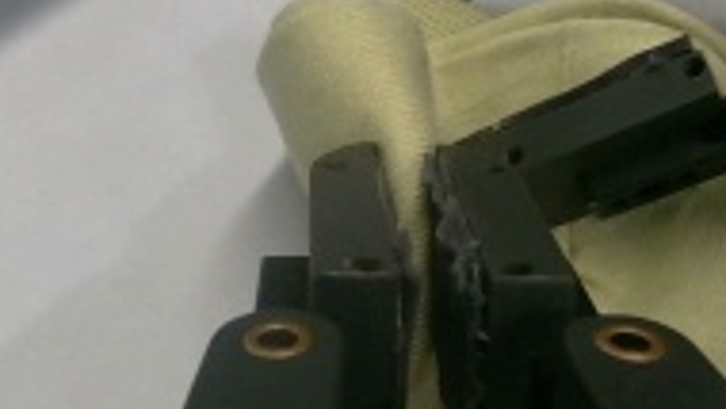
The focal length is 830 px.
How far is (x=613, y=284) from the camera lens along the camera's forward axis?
0.127 meters

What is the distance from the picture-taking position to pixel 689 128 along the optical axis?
110 millimetres

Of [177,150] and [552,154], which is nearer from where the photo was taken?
[552,154]

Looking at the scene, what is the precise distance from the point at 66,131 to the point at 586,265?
0.290ft

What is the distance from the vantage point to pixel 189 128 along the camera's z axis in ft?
0.479

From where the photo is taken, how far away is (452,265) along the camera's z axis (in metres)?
0.087

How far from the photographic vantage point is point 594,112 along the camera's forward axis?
10.9 centimetres

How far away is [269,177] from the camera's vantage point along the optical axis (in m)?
0.145

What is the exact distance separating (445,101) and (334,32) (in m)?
0.042

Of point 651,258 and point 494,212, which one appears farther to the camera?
point 651,258

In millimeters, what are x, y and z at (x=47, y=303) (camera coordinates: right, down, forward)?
(-48, 15, 125)

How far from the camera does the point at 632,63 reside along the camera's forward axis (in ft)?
0.360

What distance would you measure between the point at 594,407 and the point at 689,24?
91 mm

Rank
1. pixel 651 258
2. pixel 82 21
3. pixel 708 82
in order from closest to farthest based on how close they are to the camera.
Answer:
pixel 708 82
pixel 651 258
pixel 82 21

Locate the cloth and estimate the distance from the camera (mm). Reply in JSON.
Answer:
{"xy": [689, 277], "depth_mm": 126}

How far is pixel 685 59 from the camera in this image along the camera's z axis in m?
0.107

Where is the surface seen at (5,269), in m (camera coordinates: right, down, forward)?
(-0.055, 0.010, 0.126)
